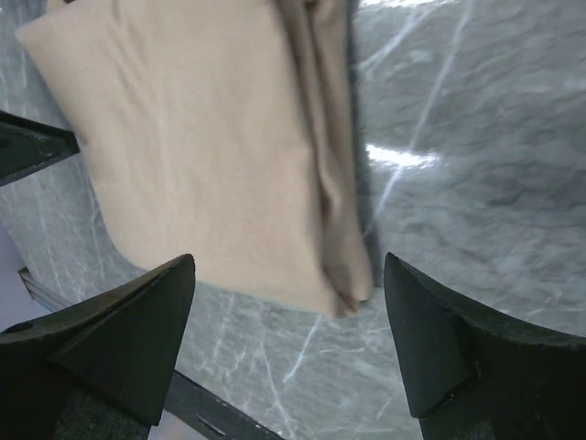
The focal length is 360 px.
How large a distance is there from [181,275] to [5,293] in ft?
2.609

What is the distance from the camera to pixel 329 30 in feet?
0.518

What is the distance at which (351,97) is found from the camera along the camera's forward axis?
18.0 centimetres

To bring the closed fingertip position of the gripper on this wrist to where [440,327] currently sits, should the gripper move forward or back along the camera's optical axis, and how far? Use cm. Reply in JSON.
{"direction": "back", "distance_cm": 6.3}

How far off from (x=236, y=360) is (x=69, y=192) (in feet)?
0.897

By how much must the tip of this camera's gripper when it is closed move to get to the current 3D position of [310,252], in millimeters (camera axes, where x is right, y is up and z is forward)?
(11, 0, 42)

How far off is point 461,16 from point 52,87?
0.282 meters

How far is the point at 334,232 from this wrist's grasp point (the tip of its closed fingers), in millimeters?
52

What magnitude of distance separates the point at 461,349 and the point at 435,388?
2.2 centimetres

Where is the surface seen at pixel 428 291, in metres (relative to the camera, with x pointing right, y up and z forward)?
(0.036, -0.020, 0.100)

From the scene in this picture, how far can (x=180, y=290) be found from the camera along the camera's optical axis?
0.427 ft

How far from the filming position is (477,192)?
0.167 metres

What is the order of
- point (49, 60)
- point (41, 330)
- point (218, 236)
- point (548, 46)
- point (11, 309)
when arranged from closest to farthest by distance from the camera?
point (41, 330) → point (548, 46) → point (218, 236) → point (49, 60) → point (11, 309)

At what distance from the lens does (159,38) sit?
19.1cm

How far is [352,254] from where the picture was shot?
0.205 metres

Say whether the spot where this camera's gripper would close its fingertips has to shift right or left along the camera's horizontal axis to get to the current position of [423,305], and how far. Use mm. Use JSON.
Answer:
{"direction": "right", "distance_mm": 39}

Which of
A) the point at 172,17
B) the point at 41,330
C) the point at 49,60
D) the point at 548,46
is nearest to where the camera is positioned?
the point at 41,330

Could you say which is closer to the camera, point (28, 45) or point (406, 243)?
point (406, 243)

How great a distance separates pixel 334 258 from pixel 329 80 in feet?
0.309

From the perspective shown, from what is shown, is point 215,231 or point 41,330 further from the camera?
point 215,231

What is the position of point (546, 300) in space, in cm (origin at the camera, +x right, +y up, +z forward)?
(11.9, -3.9, 17.2)

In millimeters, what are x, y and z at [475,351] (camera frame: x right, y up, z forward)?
(34, -26, 69)

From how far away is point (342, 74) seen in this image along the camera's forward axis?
0.170m

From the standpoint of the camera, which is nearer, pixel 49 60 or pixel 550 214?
pixel 550 214

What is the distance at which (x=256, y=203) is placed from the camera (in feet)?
0.668

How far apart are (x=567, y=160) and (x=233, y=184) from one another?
0.160 meters

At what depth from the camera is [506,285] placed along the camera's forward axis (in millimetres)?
179
